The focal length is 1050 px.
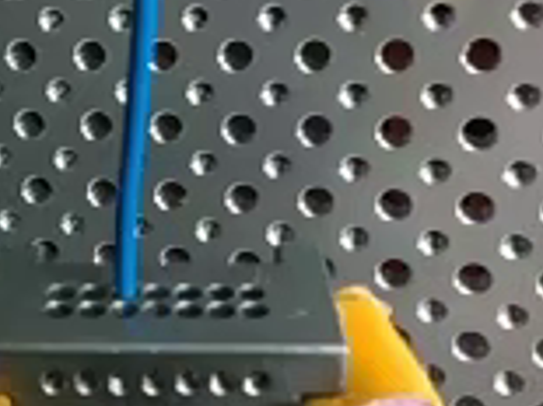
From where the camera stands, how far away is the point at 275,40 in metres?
0.270

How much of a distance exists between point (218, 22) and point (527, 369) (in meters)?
0.124

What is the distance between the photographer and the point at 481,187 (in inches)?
10.90

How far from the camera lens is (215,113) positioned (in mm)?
280

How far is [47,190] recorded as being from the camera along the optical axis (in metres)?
0.302

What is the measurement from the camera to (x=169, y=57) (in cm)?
28.2

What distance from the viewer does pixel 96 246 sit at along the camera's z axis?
0.302 metres

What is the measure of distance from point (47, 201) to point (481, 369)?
129 mm

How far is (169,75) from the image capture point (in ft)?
0.913

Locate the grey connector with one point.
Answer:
[159, 327]

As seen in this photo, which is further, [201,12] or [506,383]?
[506,383]

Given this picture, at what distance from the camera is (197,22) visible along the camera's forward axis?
0.275 meters

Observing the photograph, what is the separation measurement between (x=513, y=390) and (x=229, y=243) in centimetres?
8.7

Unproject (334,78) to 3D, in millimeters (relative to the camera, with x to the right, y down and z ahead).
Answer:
(16, -32, 272)

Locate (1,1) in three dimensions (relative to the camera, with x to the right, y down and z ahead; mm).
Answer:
(-73, -54, 277)

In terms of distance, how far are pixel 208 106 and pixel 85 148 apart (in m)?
0.038
